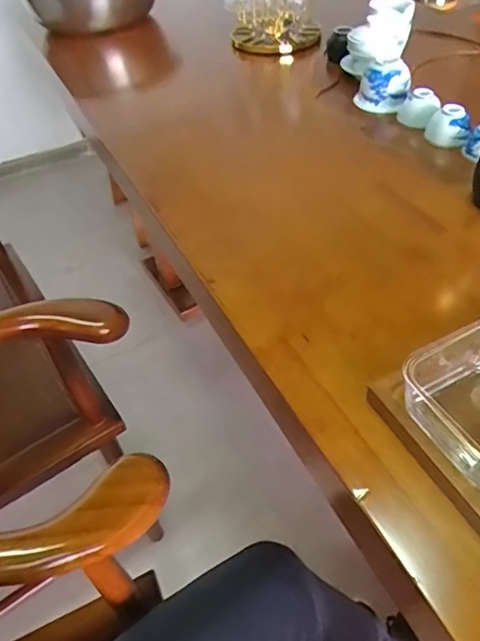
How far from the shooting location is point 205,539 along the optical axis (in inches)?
43.65

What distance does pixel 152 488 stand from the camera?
46.8 centimetres

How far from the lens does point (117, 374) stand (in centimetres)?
143.9

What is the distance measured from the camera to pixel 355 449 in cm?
39.5

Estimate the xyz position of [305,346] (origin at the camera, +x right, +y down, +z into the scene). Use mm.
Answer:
(60, 23, 467)

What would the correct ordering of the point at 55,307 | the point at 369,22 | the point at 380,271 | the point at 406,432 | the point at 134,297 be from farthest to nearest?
the point at 134,297
the point at 369,22
the point at 55,307
the point at 380,271
the point at 406,432

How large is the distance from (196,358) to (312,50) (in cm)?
93.1

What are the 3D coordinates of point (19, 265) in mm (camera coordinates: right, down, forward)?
(-531, -132, 1252)

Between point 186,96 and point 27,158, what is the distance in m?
0.92

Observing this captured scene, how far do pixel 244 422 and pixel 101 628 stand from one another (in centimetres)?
69.3

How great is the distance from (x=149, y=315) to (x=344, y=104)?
3.170 feet

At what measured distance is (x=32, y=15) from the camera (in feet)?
3.98

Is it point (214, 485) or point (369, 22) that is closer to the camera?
point (369, 22)

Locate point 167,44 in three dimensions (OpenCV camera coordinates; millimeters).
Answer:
(-180, -691, 1264)

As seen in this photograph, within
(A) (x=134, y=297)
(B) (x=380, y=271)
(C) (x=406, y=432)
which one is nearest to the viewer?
(C) (x=406, y=432)

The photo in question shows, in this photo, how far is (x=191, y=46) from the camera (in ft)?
4.30

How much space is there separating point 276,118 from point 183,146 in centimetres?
46.2

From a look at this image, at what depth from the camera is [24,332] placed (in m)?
0.59

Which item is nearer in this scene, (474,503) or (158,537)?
(474,503)

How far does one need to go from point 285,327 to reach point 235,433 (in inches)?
31.63

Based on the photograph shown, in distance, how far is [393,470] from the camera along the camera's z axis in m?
0.38

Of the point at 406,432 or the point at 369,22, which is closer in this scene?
the point at 406,432

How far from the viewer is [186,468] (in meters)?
1.20
